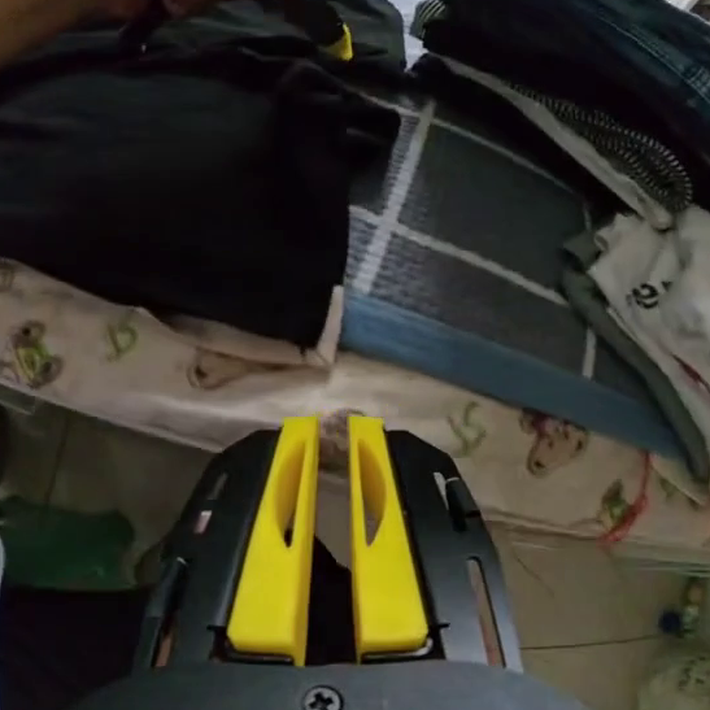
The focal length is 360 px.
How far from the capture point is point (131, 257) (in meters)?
0.222

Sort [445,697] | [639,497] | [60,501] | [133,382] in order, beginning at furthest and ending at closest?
[60,501] > [639,497] > [133,382] > [445,697]

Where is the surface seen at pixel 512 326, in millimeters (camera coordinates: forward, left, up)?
(272, -122, 25)

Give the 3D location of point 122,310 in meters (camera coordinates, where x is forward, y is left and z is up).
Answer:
(0.225, 0.160, 0.037)

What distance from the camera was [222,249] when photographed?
22.9 centimetres

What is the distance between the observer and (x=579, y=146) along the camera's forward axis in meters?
0.304

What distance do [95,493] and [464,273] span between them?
75.5cm

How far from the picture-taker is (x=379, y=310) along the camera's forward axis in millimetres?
251

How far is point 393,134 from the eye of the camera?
325 millimetres

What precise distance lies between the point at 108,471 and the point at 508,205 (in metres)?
0.793

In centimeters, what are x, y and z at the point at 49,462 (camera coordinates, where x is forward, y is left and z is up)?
(58.1, 64.6, -19.3)

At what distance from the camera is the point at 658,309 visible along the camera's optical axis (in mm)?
223

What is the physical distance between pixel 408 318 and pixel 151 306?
0.578ft

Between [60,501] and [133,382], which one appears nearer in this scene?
[133,382]

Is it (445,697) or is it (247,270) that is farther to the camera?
(247,270)

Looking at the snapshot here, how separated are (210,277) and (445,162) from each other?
24.7 centimetres

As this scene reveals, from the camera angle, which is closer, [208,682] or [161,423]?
[208,682]

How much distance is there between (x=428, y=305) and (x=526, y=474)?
0.146 metres

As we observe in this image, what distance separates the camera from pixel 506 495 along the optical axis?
0.242 metres

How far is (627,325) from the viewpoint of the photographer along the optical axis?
10.42 inches

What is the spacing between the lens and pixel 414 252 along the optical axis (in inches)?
10.99

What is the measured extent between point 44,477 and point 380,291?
2.595 ft

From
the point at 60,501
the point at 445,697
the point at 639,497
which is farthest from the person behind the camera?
the point at 60,501
